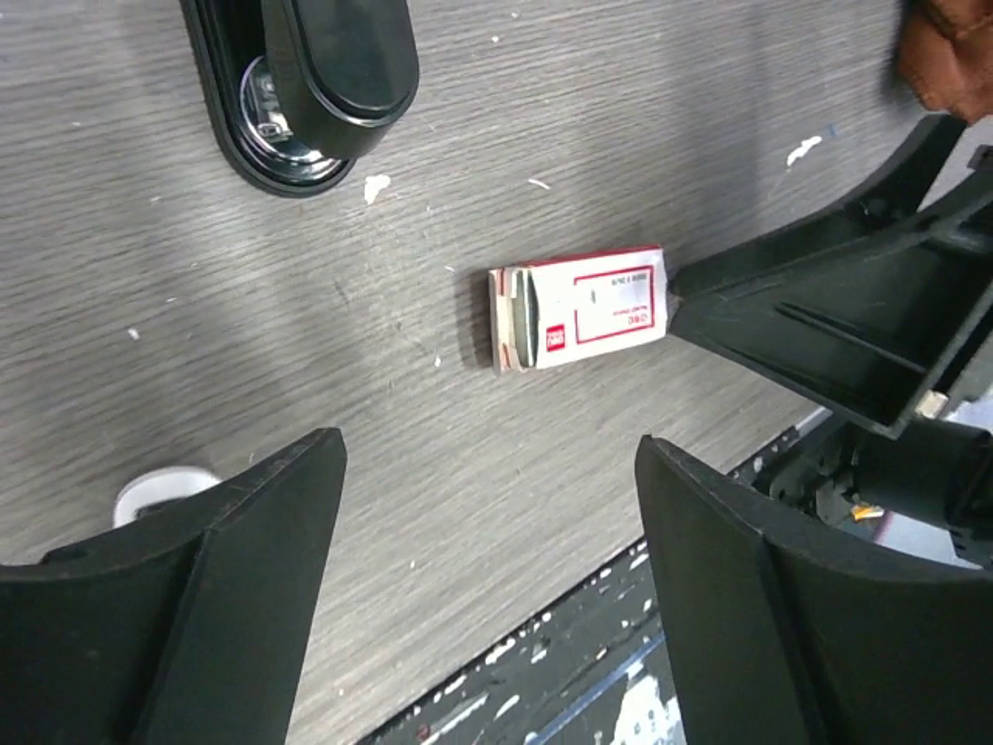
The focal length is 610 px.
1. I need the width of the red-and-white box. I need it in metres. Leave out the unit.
0.040
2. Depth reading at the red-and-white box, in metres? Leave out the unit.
0.233
